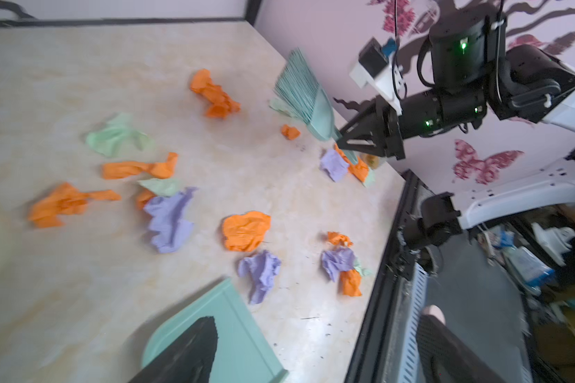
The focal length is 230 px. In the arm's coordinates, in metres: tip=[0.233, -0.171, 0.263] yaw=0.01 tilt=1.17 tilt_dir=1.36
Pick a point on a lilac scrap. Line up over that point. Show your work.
Lilac scrap: pixel (166, 209)
Going straight down, the gripper lands at: (207, 371)
Error right in the image ≈ -0.101 m
Error up in the image ≈ 0.167 m
Image right, in the arm's axes = (cos(yaw), sin(yaw)) = (cos(0.01), sin(0.01)) = (1.000, 0.010)
Image up, in the arm's axes = (-sin(yaw), cos(yaw)) = (-0.010, 1.000)
Move = error right * image right + error up * image up = -0.101 * (1.000, 0.010) + 0.167 * (-0.010, 1.000) = (-0.103, 0.166) m
Target = tip + move = (0.233, -0.171) + (-0.103, 0.166) = (0.130, -0.005) m
Length of the move = sqrt((-0.103)^2 + 0.166^2) = 0.195 m
Already lined up (within 0.02 m)? 0.195 >= 0.02, so no
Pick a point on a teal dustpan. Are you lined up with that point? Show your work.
Teal dustpan: pixel (249, 373)
Going straight down, the gripper lands at: (207, 371)
Error right in the image ≈ 0.051 m
Error up in the image ≈ -0.002 m
Image right, in the arm's axes = (cos(yaw), sin(yaw)) = (cos(0.01), sin(0.01)) = (1.000, 0.010)
Image up, in the arm's axes = (-sin(yaw), cos(yaw)) = (-0.010, 1.000)
Move = error right * image right + error up * image up = 0.051 * (1.000, 0.010) + (-0.002) * (-0.010, 1.000) = (0.051, -0.001) m
Target = tip + move = (0.233, -0.171) + (0.051, -0.001) = (0.284, -0.172) m
Length of the move = sqrt(0.051^2 + (-0.001)^2) = 0.051 m
Lined up (within 0.02 m)? 0.051 >= 0.02, so no
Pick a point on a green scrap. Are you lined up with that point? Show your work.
Green scrap: pixel (103, 141)
Going straight down, the gripper lands at: (207, 371)
Error right in the image ≈ -0.210 m
Error up in the image ≈ 0.253 m
Image right, in the arm's axes = (cos(yaw), sin(yaw)) = (cos(0.01), sin(0.01)) = (1.000, 0.010)
Image up, in the arm's axes = (-sin(yaw), cos(yaw)) = (-0.010, 1.000)
Move = error right * image right + error up * image up = -0.210 * (1.000, 0.010) + 0.253 * (-0.010, 1.000) = (-0.213, 0.251) m
Target = tip + move = (0.233, -0.171) + (-0.213, 0.251) = (0.020, 0.080) m
Length of the move = sqrt((-0.213)^2 + 0.251^2) = 0.329 m
Lined up (within 0.02 m)? 0.329 >= 0.02, so no
